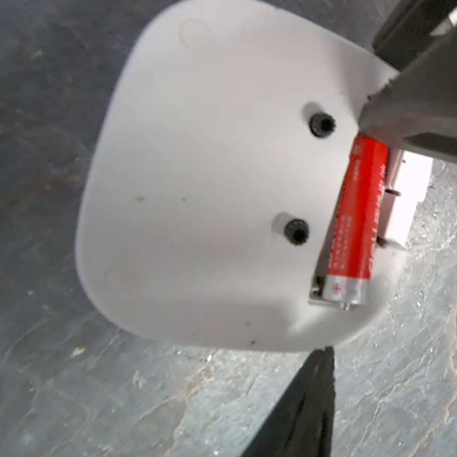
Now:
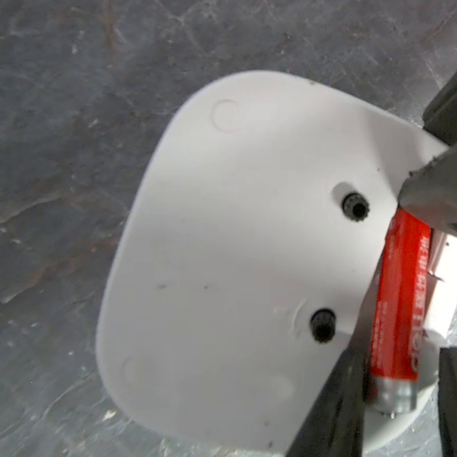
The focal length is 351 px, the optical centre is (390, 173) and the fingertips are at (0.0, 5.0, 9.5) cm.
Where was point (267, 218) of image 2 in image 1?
[240, 134]
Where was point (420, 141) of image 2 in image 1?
[376, 66]
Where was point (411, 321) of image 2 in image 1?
[370, 232]
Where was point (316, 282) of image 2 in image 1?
[288, 195]
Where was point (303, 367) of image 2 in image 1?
[281, 269]
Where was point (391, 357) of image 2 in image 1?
[352, 261]
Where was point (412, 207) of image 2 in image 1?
[372, 127]
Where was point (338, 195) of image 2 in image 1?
[306, 114]
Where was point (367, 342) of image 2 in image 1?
[332, 249]
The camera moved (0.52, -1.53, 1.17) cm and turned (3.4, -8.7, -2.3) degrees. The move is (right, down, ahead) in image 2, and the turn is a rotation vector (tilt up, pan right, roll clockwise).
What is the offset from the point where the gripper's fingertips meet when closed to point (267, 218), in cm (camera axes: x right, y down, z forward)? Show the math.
Match in image 1: (240, 134)
Lens distortion: small
With the camera's turn undone = (240, 134) rotated by (-3.4, 8.7, 2.3) degrees = (301, 152)
Shift in y = 152 - 218 = -66 px
Pixels from centre = 152 - 173 = -21 px
Depth = (focal length * move down - pixels from centre * move ahead) / shift = (351 * (-1.53) - (-21) * 1.17) / (-66) = (-537.03 - (-24.57)) / (-66) = -512.46 / (-66) = 7.8 cm
Right of the camera = (x - centre x) * depth / focal length = (267 - 390) * 7.8 / 351 = -2.7 cm
Down from the camera = (y - centre y) * depth / focal length = (218 - 173) * 7.8 / 351 = 1.0 cm
Offset = (right, down, depth) - fingertips = (-2.7, 1.0, 7.8) - (0.0, 5.0, 9.5) = (-2.7, -4.0, -1.7) cm
If I closed now, would that point be between the fingertips? no
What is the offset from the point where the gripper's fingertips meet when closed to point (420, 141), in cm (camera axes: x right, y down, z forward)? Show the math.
Match in image 1: (376, 66)
Lens distortion: small, but non-square pixels can throw off triangulation
Depth by eye ≈ 9.5 cm
Right of the camera = (x - centre x) * depth / focal length = (420 - 390) * 9.5 / 351 = 0.8 cm
Down from the camera = (y - centre y) * depth / focal length = (141 - 173) * 9.5 / 351 = -0.9 cm
Offset = (right, down, depth) - fingertips = (0.8, -0.9, 9.5) - (0.0, 5.0, 9.5) = (0.8, -5.9, 0.0) cm
If I closed now, would that point be between the fingertips? no
